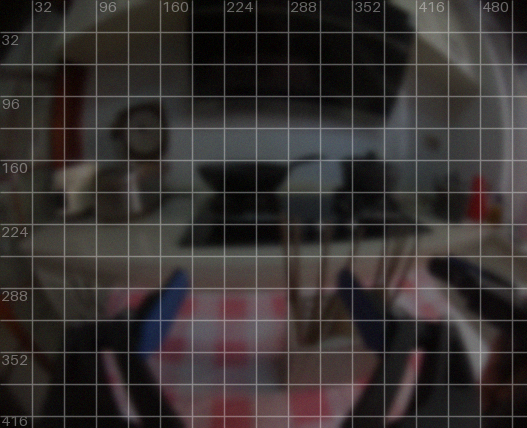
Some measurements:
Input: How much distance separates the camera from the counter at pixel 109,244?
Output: 17.2 in
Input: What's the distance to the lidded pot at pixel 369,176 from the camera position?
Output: 23.4 in
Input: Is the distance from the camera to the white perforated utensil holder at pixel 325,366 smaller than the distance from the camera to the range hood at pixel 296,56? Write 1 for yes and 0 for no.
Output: 1
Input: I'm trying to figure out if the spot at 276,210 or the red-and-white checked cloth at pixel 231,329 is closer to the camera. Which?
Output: the red-and-white checked cloth at pixel 231,329
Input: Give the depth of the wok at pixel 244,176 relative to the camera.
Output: 20.9 in
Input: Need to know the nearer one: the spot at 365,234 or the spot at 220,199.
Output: the spot at 365,234
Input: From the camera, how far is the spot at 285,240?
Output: 9.0 in
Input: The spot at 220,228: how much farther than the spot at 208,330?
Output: 8.0 in
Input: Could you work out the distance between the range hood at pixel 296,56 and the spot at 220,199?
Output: 23.5 in
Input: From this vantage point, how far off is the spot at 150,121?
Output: 27.1 in
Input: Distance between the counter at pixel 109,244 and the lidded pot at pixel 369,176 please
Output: 32.0 in
